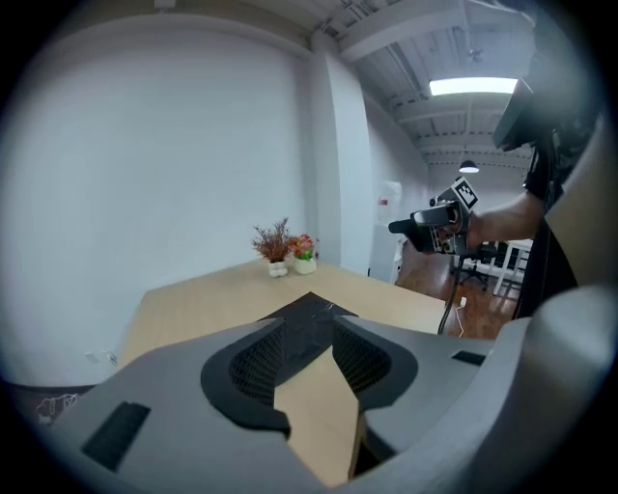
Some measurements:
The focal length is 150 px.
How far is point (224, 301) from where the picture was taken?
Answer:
around 54.3 centimetres
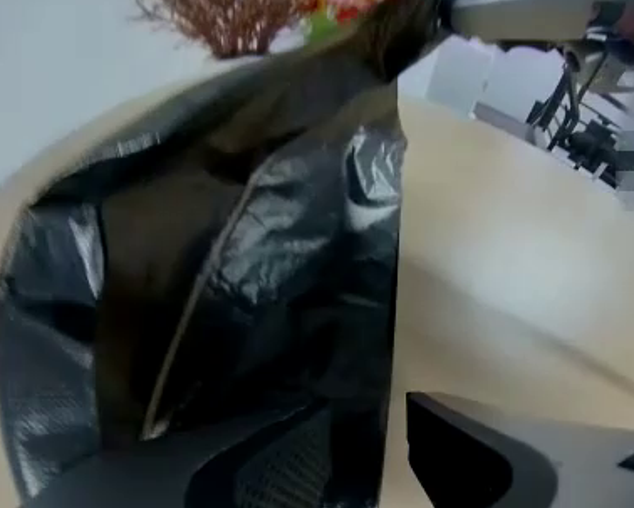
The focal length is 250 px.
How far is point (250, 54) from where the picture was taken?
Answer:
around 25.5 centimetres
